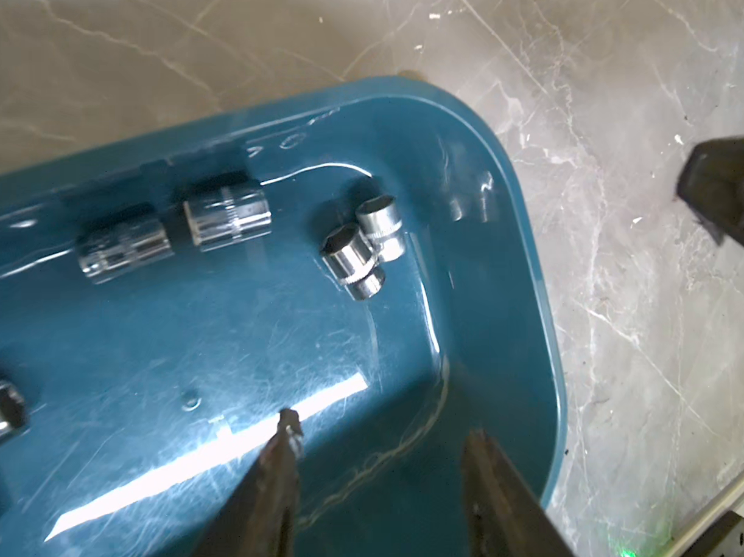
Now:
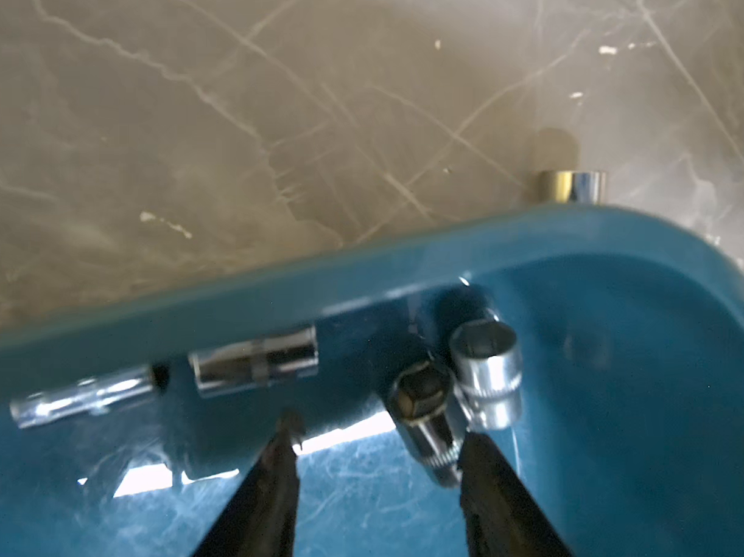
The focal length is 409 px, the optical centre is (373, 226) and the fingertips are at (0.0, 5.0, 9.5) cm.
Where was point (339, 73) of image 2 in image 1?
[257, 43]
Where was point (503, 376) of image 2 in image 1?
[389, 221]
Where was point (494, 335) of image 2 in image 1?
[382, 200]
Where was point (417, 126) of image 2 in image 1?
[315, 74]
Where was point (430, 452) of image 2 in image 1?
[349, 272]
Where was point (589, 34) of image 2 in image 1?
[420, 6]
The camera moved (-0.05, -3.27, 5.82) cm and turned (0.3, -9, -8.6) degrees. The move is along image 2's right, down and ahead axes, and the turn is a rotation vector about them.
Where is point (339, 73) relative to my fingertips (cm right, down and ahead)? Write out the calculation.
Same point in image 1: (257, 43)
Lens distortion: small, but non-square pixels can throw off triangulation
Depth ≈ 10.3 cm
Right of the camera ≈ -0.9 cm
Down from the camera ≈ -3.6 cm
Offset = (right, down, depth) − fingertips = (-0.9, -3.6, 10.3) − (0.0, 5.0, 9.5) = (-0.9, -8.6, 0.8) cm
Would the fingertips close on that exact spot? no
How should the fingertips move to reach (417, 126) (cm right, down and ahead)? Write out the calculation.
Same point in image 1: (315, 74)
Lens distortion: small, but non-square pixels can throw off triangulation
Depth ≈ 11.0 cm
Right of the camera ≈ 1.2 cm
Down from the camera ≈ -2.5 cm
Offset = (right, down, depth) − fingertips = (1.2, -2.5, 11.0) − (0.0, 5.0, 9.5) = (1.2, -7.5, 1.5) cm
Would the fingertips close on that exact spot? no
